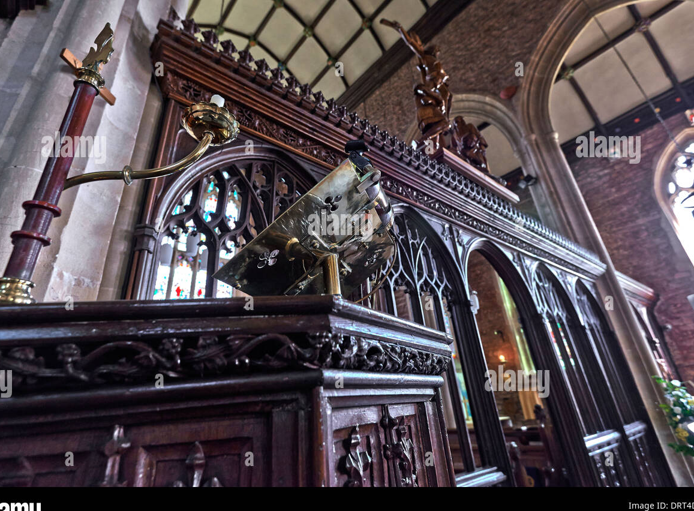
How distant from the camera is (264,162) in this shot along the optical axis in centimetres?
202

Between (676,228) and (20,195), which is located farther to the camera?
(676,228)

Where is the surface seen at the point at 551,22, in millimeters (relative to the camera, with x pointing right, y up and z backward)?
(3634, 4145, -6144)

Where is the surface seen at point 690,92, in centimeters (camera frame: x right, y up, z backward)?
(778, 369, -790)

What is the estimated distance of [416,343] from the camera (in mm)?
677

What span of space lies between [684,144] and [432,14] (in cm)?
667

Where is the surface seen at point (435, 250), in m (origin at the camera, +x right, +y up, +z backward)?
(0.75, 0.04, -2.93)

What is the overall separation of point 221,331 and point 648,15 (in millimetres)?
10449

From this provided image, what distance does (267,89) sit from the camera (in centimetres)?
206

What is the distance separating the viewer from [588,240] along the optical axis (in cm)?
507

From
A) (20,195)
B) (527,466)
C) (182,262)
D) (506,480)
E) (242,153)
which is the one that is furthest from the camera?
(182,262)

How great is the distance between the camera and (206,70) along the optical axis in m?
1.82

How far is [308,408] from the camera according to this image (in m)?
0.48

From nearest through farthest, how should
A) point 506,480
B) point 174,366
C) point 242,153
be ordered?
point 174,366
point 242,153
point 506,480

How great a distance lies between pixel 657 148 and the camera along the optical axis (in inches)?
336

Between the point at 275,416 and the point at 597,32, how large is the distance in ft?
32.9

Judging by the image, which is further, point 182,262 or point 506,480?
point 182,262

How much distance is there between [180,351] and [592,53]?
1042cm

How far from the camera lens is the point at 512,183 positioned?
765cm

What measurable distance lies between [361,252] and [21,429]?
80cm

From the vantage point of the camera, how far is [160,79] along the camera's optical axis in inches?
67.3

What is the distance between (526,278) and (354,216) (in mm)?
3281

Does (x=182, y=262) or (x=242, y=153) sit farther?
(x=182, y=262)
